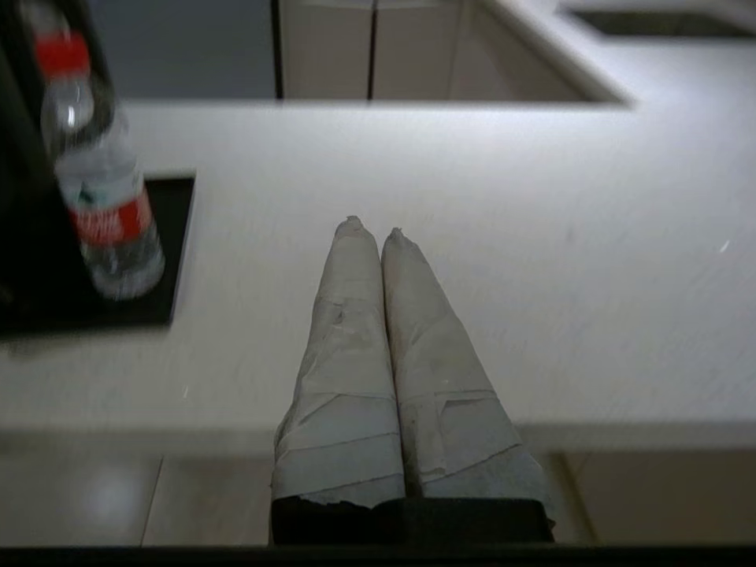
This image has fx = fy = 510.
Width-wise, the bottle seen at (83, 123) comes in at 58 mm.
Measured along its longest side, the bottle seen at (83, 123) is about 210 mm.
